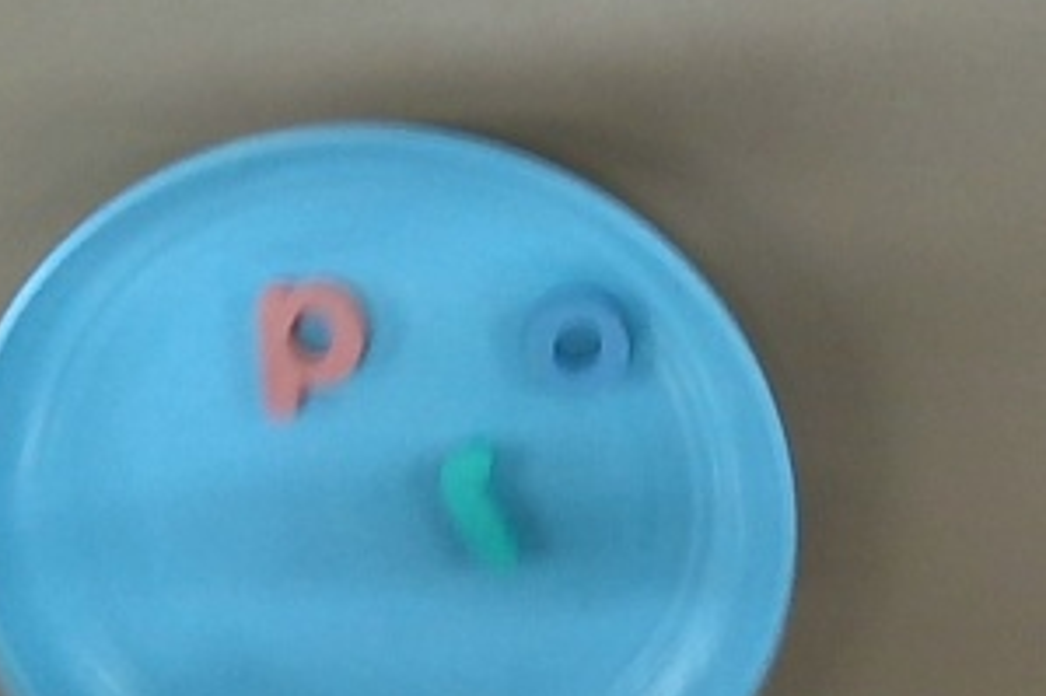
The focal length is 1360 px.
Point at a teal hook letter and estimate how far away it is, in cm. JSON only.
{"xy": [484, 508], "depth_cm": 33.2}
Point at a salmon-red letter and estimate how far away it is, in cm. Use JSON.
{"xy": [306, 351], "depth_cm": 32.5}
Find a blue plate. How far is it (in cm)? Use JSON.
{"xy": [239, 655], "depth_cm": 34.9}
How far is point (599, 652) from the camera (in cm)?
34.7
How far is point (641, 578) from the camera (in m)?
0.340
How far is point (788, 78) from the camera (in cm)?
30.9
